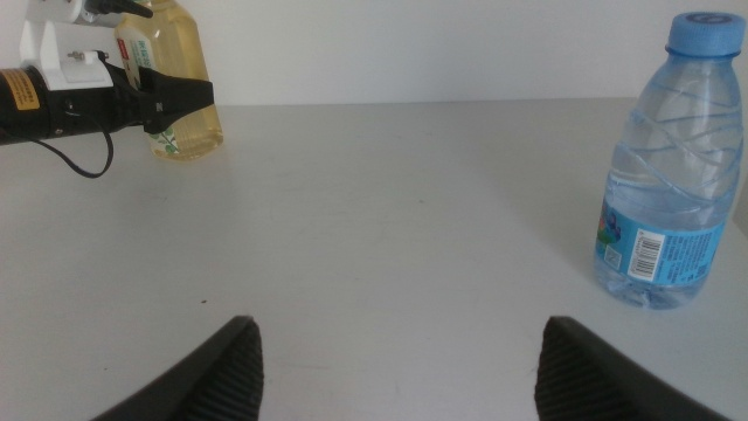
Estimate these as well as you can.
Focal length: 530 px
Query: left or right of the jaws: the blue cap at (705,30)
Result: right
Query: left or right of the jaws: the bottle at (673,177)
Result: right
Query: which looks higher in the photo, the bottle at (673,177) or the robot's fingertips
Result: the bottle at (673,177)
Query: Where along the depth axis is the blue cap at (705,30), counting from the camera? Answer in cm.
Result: 24.6
